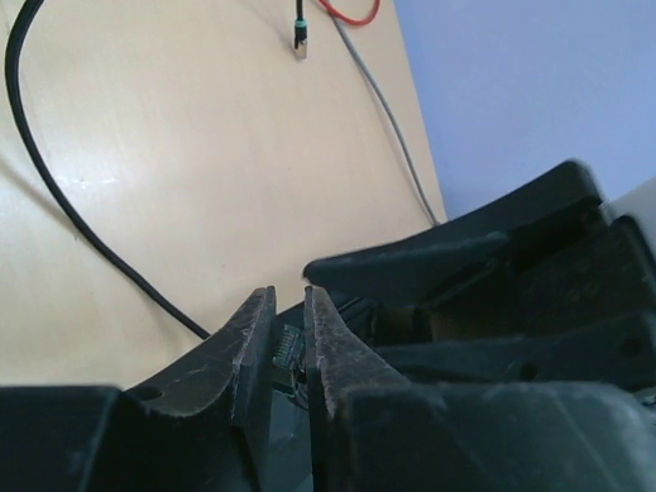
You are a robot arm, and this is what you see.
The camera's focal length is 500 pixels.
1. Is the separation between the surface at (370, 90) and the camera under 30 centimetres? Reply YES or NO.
NO
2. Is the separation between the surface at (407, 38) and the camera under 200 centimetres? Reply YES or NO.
YES
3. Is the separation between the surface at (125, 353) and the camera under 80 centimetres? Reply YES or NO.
YES
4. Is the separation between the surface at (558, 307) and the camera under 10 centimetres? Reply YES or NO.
NO
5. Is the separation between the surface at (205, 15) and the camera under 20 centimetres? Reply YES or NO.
NO
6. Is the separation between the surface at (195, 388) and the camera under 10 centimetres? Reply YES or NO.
YES
